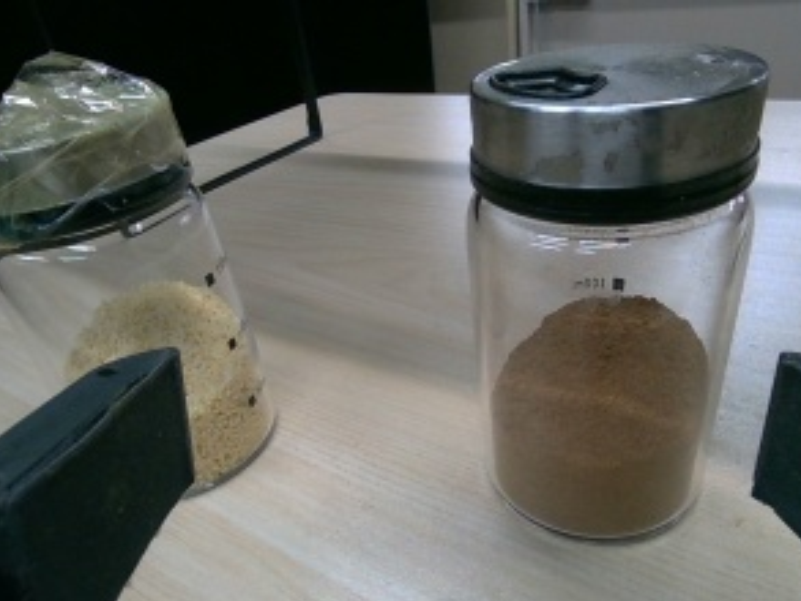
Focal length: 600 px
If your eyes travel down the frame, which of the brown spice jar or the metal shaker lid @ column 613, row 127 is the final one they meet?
The brown spice jar

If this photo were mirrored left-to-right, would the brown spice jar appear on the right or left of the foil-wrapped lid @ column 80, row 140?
Left

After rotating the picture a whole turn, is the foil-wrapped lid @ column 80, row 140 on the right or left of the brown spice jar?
Left

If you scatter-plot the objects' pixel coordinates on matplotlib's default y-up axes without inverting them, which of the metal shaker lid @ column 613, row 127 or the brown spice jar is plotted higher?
The brown spice jar

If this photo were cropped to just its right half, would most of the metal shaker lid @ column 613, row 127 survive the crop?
Yes

